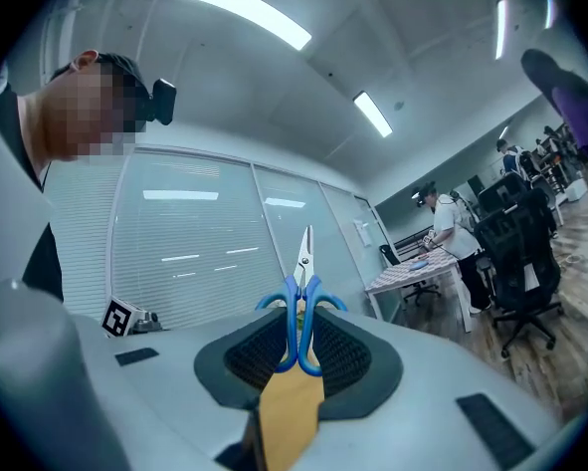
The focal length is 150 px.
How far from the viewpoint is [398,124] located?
2710mm

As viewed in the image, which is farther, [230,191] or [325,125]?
[325,125]

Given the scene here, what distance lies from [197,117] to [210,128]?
0.246 metres

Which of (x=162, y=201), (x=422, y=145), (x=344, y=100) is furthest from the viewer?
(x=422, y=145)

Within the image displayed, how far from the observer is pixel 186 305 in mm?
681

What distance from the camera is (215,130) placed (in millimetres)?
1364

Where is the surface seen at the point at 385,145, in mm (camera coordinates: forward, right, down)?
(3092, 2294, -2264)

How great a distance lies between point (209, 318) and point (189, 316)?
4.32 inches

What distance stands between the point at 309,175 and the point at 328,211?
619 mm

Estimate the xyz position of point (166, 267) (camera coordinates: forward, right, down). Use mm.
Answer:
(693, -711, 178)

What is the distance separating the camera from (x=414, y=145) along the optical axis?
262.4 cm

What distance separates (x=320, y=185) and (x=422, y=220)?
17.640 feet

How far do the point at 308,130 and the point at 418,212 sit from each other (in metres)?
5.324

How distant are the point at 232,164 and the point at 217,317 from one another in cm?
128.4

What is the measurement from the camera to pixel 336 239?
71.35 inches

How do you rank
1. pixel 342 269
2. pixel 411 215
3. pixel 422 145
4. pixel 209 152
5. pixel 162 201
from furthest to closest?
pixel 411 215
pixel 422 145
pixel 342 269
pixel 209 152
pixel 162 201

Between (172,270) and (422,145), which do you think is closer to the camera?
(172,270)

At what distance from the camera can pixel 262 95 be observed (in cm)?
168.5

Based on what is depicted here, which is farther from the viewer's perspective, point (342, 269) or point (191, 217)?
point (342, 269)

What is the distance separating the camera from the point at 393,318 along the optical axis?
6.106 ft

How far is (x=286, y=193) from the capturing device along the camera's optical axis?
5.242ft

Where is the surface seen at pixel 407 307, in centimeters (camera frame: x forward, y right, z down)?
(198.4, 186.0, 119.3)

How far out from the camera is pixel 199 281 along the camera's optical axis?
77.9cm
